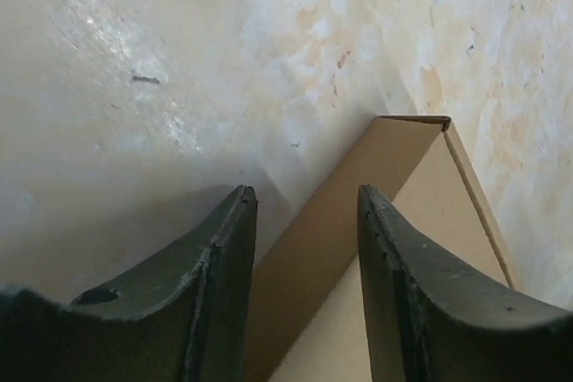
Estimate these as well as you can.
Input: Do you know how far the fingertips are from the box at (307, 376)?
[a] 8.2 centimeters
[b] 4.8 centimeters
[c] 13.8 centimeters
[d] 23.4 centimeters
Output: [b]
